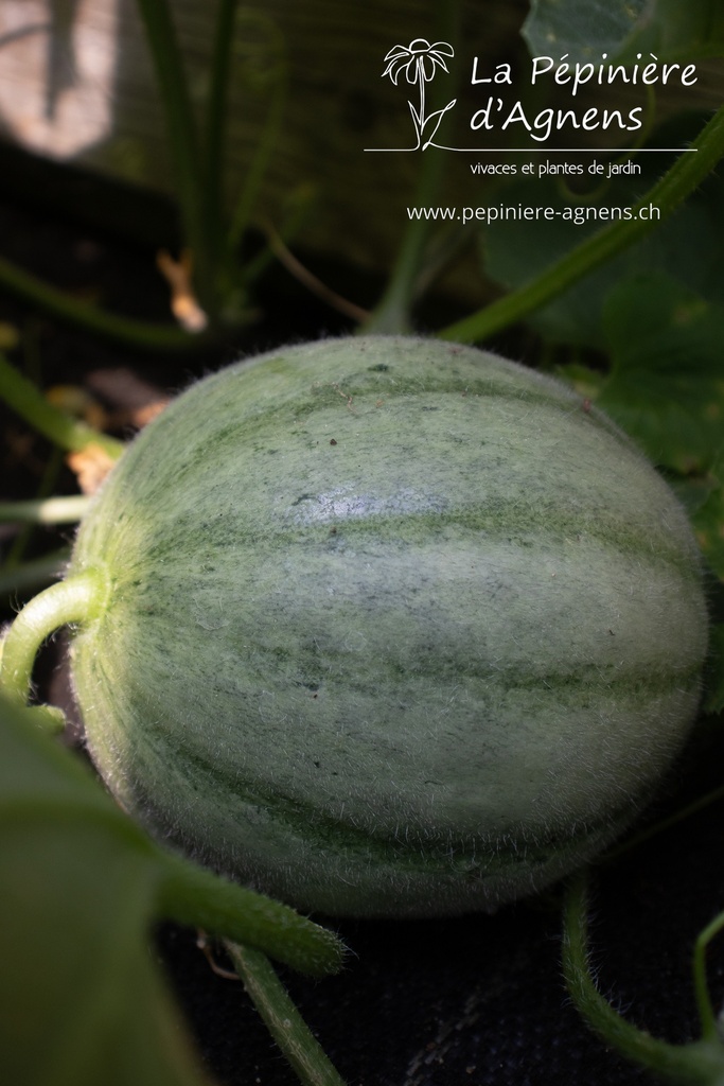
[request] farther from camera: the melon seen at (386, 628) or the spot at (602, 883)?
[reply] The spot at (602, 883).
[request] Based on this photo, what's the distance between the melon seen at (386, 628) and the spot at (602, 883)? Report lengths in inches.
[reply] About 4.1 in.
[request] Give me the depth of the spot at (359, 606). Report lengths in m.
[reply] About 0.300 m.
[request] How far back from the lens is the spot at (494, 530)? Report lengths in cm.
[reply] About 30.6 cm.
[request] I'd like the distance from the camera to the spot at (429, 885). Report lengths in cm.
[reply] About 31.8 cm.
